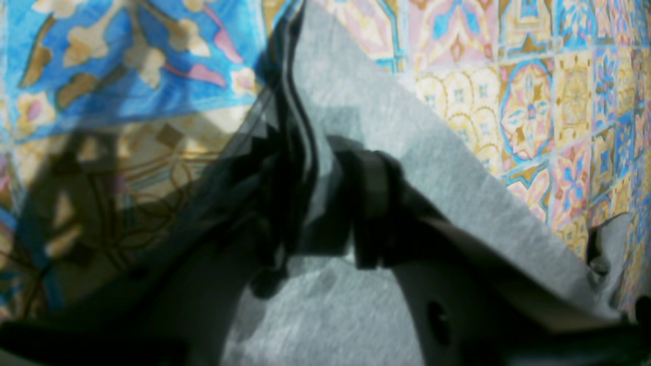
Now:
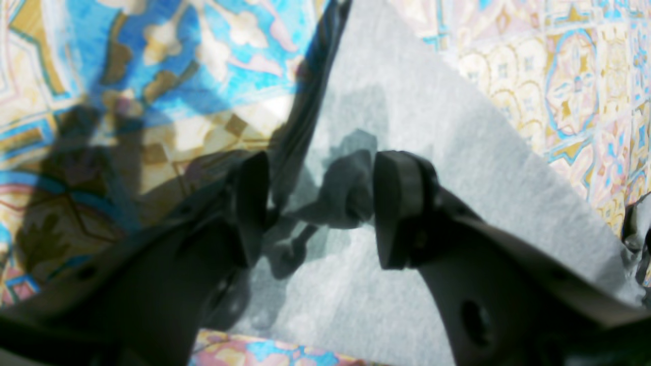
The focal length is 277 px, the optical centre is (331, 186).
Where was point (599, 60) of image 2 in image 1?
[555, 89]
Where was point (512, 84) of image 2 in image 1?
[468, 109]
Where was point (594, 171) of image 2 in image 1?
[551, 195]
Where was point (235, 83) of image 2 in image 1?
[170, 91]
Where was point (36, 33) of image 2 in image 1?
out of view
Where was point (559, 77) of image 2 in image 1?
[512, 105]
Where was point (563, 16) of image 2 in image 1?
[517, 46]
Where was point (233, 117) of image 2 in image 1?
[166, 127]
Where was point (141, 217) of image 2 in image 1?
[47, 235]
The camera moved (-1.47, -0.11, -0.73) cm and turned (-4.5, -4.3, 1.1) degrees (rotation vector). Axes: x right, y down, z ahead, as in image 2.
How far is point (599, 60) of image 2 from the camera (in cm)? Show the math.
Same point in image 1: (555, 89)
Lens distortion: small
Without the rotation = (555, 89) rotated by (4.5, 4.3, -1.1) degrees = (598, 51)
Parallax in y = 51 − 60 = -9 px, too small to triangulate
Depth ≈ 22.9 cm
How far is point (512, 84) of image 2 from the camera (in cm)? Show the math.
Same point in image 1: (468, 109)
Lens distortion: small
Without the rotation = (468, 109) rotated by (4.5, 4.3, -1.1) degrees = (497, 78)
Parallax in x = 497 − 512 = -15 px
Pixels from centre = 497 − 331 = 166 px
Depth = (focal length × move right − pixels from centre × move ahead) ÷ parallax = (277 × (-1.47) − 166 × (-0.73)) ÷ (-15) = (-407.19 − (-121.18)) ÷ (-15) = -286.01 ÷ (-15) = 19.1 cm
